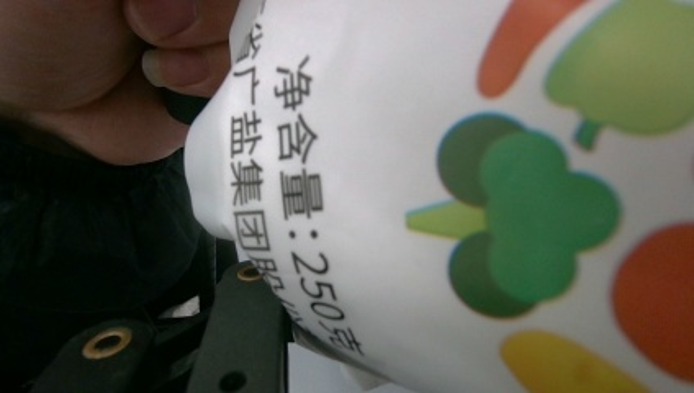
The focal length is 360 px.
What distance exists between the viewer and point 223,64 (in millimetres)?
112

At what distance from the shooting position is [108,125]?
12.3 cm

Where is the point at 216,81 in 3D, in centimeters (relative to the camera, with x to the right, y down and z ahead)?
(-4.2, -3.7, 11.4)

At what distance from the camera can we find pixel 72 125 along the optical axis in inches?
4.71

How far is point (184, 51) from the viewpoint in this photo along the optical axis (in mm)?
107

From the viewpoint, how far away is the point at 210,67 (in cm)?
11.2

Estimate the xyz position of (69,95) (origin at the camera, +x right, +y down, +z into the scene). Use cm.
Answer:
(-8.6, -3.1, 11.0)

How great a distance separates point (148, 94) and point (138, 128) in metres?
0.01

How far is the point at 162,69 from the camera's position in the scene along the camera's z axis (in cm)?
10.9

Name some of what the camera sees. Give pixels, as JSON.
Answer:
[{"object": "pouch", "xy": [457, 164]}]

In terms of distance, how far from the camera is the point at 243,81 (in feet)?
0.24

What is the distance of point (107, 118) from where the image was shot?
0.12 m
